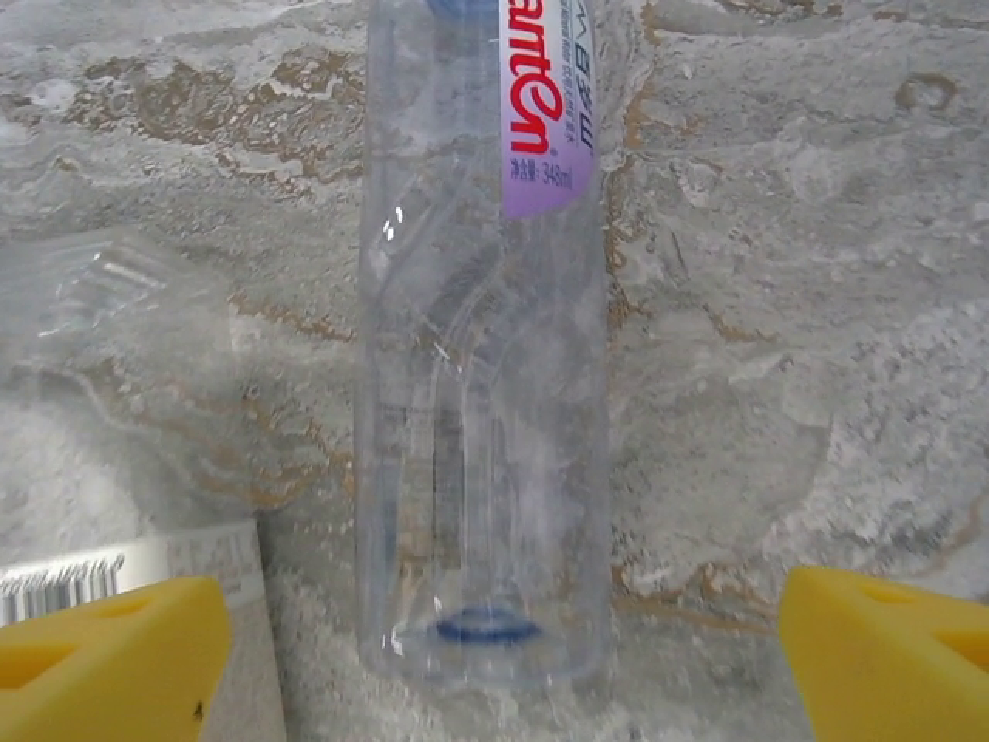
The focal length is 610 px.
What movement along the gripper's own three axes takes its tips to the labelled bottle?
Left by 0.004 meters, up by 0.015 meters, forward by 0.030 meters.
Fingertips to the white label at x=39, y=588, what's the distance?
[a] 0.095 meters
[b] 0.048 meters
[a]
